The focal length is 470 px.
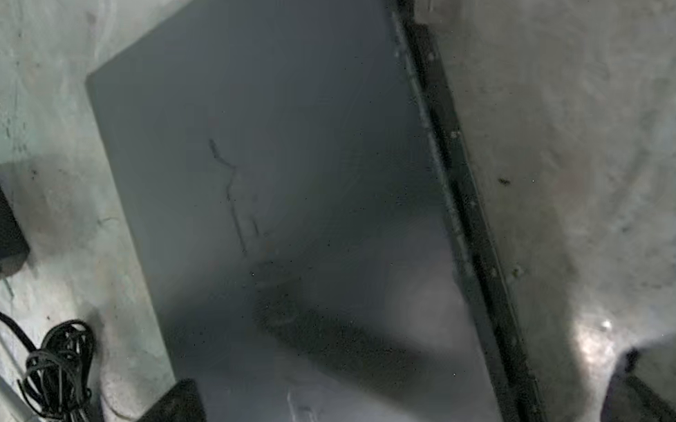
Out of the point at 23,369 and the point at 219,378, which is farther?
the point at 23,369

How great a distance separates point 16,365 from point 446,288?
30.7cm

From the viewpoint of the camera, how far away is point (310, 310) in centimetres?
11.0

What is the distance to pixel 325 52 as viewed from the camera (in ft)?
0.289

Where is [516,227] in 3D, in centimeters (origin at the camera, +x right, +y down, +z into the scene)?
(3.9, 0.3, 9.9)

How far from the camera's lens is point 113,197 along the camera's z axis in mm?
200

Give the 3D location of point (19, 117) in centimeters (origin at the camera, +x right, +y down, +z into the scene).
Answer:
(-14.4, -4.3, 23.4)

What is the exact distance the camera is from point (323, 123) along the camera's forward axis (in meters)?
0.093

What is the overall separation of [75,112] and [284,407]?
14.6 cm

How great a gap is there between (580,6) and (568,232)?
0.139 feet

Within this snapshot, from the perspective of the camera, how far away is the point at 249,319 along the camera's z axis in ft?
0.403

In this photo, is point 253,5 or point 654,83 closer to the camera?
point 654,83

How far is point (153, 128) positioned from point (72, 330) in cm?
14.8

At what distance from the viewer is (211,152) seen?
116mm

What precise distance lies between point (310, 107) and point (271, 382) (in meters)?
0.066

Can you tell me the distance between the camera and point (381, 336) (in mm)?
99

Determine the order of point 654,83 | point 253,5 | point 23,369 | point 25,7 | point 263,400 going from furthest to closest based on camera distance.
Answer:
point 23,369 > point 25,7 > point 263,400 > point 253,5 > point 654,83

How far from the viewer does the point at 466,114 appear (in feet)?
0.324

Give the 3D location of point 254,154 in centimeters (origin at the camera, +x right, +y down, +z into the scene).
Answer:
(-1.8, -1.2, 10.8)

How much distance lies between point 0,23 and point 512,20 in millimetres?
234

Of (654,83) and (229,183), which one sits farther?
(229,183)

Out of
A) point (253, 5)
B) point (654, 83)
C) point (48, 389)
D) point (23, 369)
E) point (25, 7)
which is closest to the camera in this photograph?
point (654, 83)

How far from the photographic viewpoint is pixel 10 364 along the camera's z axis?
319 millimetres
